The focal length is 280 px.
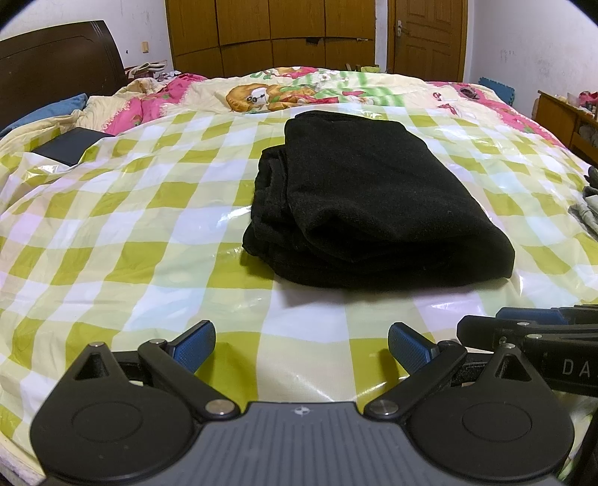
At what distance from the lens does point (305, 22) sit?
1.619m

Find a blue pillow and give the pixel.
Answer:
[45, 111]

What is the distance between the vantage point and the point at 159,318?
7.64 inches

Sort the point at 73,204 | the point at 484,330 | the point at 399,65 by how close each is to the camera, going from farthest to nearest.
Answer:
1. the point at 399,65
2. the point at 73,204
3. the point at 484,330

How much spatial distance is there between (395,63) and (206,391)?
312.8 cm

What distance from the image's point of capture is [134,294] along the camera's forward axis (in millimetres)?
214

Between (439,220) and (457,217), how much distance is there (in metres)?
0.017

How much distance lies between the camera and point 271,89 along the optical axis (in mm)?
708

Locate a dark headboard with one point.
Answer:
(56, 63)

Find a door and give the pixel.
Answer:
[426, 33]

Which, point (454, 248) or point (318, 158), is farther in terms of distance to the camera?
point (318, 158)

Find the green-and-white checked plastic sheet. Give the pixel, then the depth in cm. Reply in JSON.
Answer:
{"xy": [130, 224], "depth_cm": 28.5}

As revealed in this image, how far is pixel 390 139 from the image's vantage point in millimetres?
297

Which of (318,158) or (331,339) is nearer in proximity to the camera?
(331,339)

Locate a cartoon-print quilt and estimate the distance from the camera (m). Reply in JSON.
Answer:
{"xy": [299, 89], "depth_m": 0.704}

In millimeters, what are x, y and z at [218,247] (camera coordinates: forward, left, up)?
(259, 78, 8)

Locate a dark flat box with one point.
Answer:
(71, 149)

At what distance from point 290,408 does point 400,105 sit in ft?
2.459

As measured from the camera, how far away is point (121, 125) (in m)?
0.651

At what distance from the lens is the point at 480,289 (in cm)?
19.0

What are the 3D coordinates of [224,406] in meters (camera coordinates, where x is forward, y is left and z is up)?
(0.060, 0.019, -0.038)

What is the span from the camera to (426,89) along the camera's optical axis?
73.4cm

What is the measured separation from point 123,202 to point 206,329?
11.62 inches
